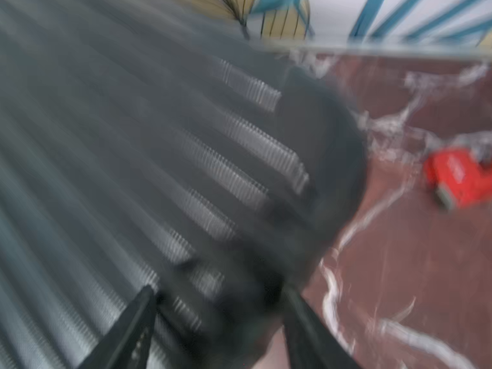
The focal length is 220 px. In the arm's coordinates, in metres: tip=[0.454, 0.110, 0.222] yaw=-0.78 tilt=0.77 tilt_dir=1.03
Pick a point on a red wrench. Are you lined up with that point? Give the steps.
Red wrench: at (469, 179)
Where the gripper would land, going straight down: (253, 258)
Gap right in the image ≈ 0.240 m
Gap up in the image ≈ 0.084 m
Image right, in the arm's axes = (cos(yaw), sin(yaw)) = (cos(-0.78), sin(-0.78)) = (0.711, -0.703)
Image up, in the arm's axes = (-sin(yaw), cos(yaw)) = (0.703, 0.711)
Move = gap right × image right + gap up × image up = 0.240 × (0.711, -0.703) + 0.084 × (0.703, 0.711) = (0.230, -0.109) m
New position = tip + move = (0.454, 0.110) + (0.230, -0.109) = (0.684, 0.001) m
Length of the move = √(0.230² + (-0.109)²) = 0.255 m
Lined up (within 0.02 m)? 0.255 ≥ 0.02, so no
